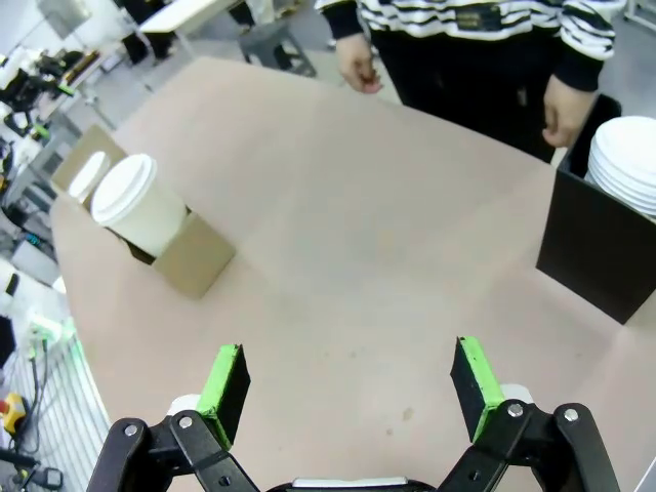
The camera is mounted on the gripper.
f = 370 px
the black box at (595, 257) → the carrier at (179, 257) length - 16 inches
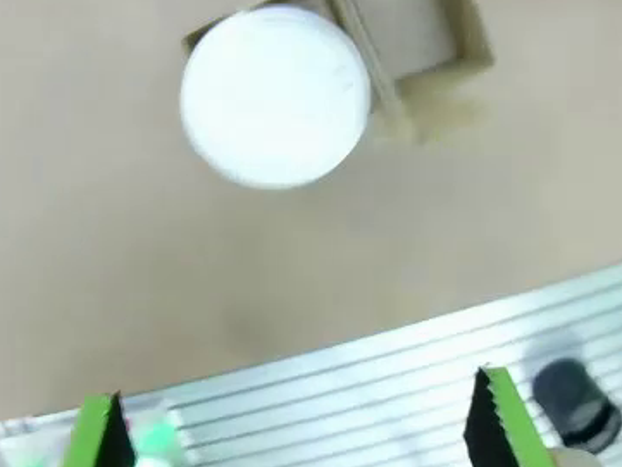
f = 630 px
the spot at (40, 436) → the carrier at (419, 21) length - 25 inches
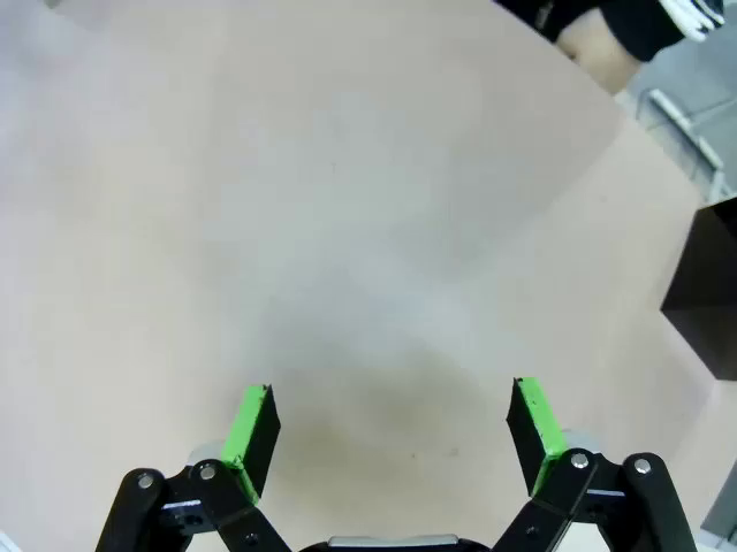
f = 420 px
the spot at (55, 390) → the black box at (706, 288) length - 18 inches
